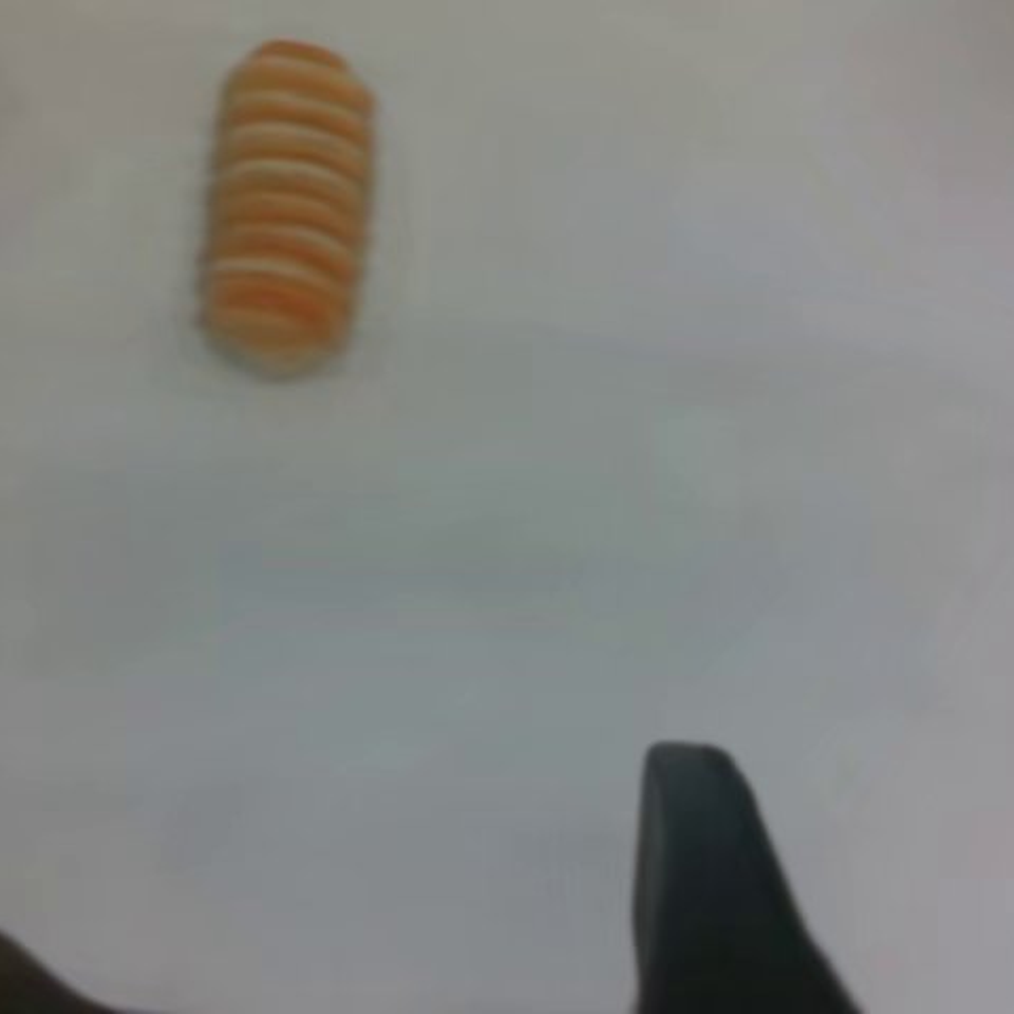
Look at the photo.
Query: Confirm or deny: the bread is wider than 3.9cm. Reply YES or NO.
Result: YES
Query: Okay, and how long is the bread?
Result: 14.0cm
Query: What's the distance to the bread from the camera position?
Result: 48.1cm
